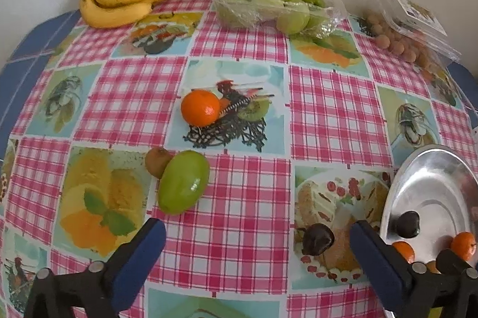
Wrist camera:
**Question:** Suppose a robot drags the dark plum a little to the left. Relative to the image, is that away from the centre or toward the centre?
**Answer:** toward the centre

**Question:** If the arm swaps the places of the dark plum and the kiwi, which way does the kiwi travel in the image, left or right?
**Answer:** right

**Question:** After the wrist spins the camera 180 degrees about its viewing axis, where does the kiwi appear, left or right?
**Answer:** right

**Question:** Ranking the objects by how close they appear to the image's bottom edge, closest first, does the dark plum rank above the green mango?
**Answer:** yes

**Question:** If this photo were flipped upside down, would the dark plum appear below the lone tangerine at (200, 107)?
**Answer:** no

